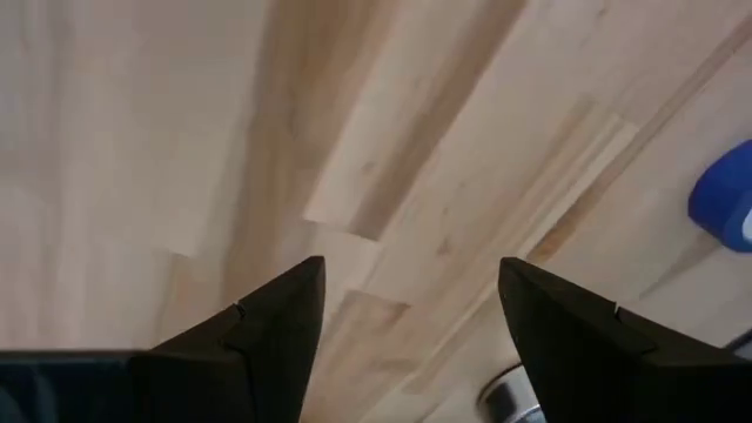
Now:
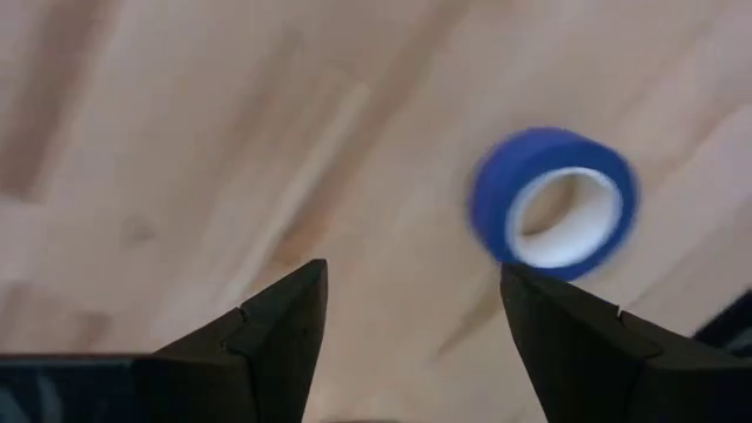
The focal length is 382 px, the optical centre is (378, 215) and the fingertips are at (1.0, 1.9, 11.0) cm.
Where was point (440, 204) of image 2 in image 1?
[667, 202]
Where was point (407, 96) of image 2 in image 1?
[663, 129]
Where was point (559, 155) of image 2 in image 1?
out of view
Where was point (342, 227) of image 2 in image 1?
[585, 228]
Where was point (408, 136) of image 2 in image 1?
[655, 158]
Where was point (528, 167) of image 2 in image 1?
out of view
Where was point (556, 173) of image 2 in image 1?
out of view
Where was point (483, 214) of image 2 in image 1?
[703, 206]
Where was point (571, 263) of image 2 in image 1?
out of view
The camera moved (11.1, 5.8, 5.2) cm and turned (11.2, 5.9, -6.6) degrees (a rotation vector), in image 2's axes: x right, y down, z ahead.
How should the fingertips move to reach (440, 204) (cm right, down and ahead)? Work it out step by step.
In image 1: (667, 202)
Lens distortion: small
With the camera's turn undone = (667, 202) rotated by (-11.2, -5.9, 6.6) degrees = (610, 305)
Parallax in x = 610 - 440 = 170 px
Pixels from centre = 610 - 378 = 232 px
Depth = (focal length · move right - pixels from centre · move ahead) / parallax = (382 · 11.1 - 232 · 5.2) / 170 = (4240.2 - 1206.4) / 170 = 3033.8 / 170 = 17.8 cm
Right of the camera = (x - centre x) · depth / focal length = (440 - 378) · 17.8 / 382 = 2.9 cm
Down from the camera = (y - centre y) · depth / focal length = (204 - 215) · 17.8 / 382 = -0.5 cm
From the fingertips = (right, down, depth) - fingertips = (2.9, -0.5, 17.8) - (1.0, 1.9, 11.0) = (1.9, -2.4, 6.8) cm
If I closed now, would that point be between the fingertips? no
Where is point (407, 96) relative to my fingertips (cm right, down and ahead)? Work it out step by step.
In image 1: (663, 129)
Lens distortion: small
With the camera's turn undone = (663, 129) rotated by (-11.2, -5.9, 6.6) degrees = (605, 236)
Parallax in x = 605 - 407 = 198 px
Pixels from centre = 605 - 378 = 227 px
Depth = (focal length · move right - pixels from centre · move ahead) / parallax = (382 · 11.1 - 227 · 5.2) / 198 = (4240.2 - 1180.4) / 198 = 3059.8 / 198 = 15.5 cm
Right of the camera = (x - centre x) · depth / focal length = (407 - 378) · 15.5 / 382 = 1.2 cm
Down from the camera = (y - centre y) · depth / focal length = (96 - 215) · 15.5 / 382 = -4.8 cm
From the fingertips = (right, down, depth) - fingertips = (1.2, -4.8, 15.5) - (1.0, 1.9, 11.0) = (0.2, -6.7, 4.5) cm
If I closed now, would that point be between the fingertips? no
